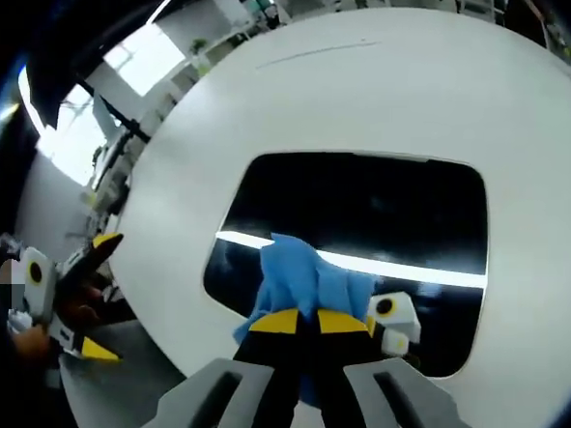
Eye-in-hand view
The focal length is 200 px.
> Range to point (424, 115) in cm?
About 15.6cm
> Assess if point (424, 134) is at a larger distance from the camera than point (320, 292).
Yes
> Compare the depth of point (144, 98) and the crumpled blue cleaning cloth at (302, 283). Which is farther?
Point (144, 98)
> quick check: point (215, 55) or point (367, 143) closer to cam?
Point (367, 143)
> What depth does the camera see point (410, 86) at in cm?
About 18.1cm
